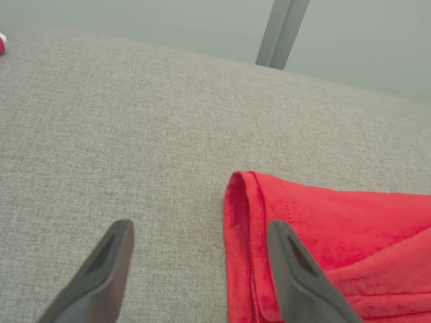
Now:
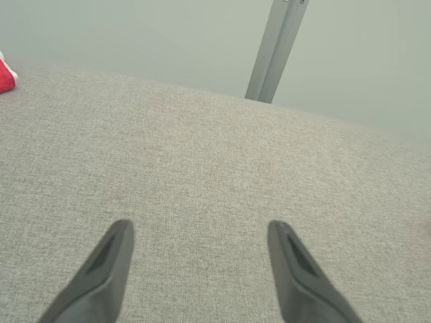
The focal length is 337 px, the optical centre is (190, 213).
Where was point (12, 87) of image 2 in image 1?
[1, 52]
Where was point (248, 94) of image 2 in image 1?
[258, 60]
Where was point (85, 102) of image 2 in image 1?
[82, 69]
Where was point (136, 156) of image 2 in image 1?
[140, 129]
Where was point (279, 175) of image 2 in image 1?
[298, 149]
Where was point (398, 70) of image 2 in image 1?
[420, 35]
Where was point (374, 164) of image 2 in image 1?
[401, 137]
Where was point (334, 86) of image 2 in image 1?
[350, 53]
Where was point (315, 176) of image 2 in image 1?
[338, 151]
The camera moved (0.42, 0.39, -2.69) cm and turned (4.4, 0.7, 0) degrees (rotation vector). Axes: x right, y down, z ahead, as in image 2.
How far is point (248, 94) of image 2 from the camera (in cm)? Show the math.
Same point in image 1: (258, 60)
Lens distortion: small
With the camera's turn undone = (258, 60) rotated by (-4.4, -0.7, 0) degrees = (252, 91)
Shift in x = 252 - 248 = 4 px, too small to triangulate
Depth by eye ≈ 77.5 cm
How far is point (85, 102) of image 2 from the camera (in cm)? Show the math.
Same point in image 1: (82, 69)
Lens distortion: small
With the camera's turn undone = (82, 69) rotated by (-4.4, -0.7, 0) degrees = (81, 98)
Shift in x = 81 - 85 = -4 px, too small to triangulate
Depth by eye ≈ 33.6 cm
